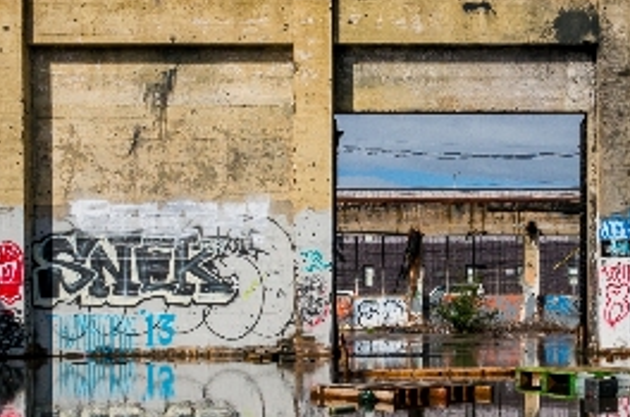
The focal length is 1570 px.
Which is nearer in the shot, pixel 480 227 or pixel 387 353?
pixel 387 353

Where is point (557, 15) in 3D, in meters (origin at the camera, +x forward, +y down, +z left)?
(24.95, -3.08, -3.85)

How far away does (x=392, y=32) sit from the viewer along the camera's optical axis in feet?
82.2

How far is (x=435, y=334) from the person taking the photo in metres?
44.0

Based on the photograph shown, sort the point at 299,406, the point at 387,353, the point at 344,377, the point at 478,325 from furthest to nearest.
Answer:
the point at 478,325, the point at 387,353, the point at 344,377, the point at 299,406

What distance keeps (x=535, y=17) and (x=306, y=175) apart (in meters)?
4.42

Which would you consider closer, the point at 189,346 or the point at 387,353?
the point at 189,346

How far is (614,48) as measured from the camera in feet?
81.0

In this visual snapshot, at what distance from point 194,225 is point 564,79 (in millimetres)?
6412

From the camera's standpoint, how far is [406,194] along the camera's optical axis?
46585 mm

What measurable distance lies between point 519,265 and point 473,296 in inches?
164

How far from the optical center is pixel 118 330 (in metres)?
26.0

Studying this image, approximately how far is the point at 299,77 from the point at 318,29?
0.81 metres

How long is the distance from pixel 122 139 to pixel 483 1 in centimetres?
619

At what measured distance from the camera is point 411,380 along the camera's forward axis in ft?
64.2

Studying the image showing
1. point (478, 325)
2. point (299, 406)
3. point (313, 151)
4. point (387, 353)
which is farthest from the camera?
point (478, 325)

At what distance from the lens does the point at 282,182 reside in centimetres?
2547

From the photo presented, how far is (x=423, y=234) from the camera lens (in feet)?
146

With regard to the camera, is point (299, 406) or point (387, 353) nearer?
point (299, 406)

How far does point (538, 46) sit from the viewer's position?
82.2ft

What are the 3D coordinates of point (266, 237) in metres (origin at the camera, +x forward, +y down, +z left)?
(25.51, 0.46, 0.78)

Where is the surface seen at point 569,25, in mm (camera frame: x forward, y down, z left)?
(24914, -2930, -4035)

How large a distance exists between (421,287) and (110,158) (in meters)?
21.0
